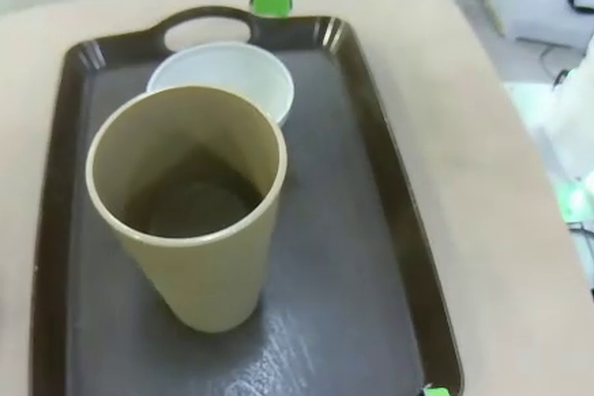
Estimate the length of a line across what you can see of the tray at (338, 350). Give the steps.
True size ≈ 29.1 cm
Edge pixels: (38, 240), (425, 240)
Size in the image = 425 − 38 = 387 px
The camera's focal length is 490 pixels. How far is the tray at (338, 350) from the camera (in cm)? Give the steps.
Distance from the camera = focal length × true size ÷ size in the image = 490 × 29.1 ÷ 387 = 36.8 cm
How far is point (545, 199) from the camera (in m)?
0.396
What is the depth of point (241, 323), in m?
0.340
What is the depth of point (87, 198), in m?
0.398
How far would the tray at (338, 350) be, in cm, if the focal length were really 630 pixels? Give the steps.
Distance from the camera = focal length × true size ÷ size in the image = 630 × 29.1 ÷ 387 = 47.4 cm
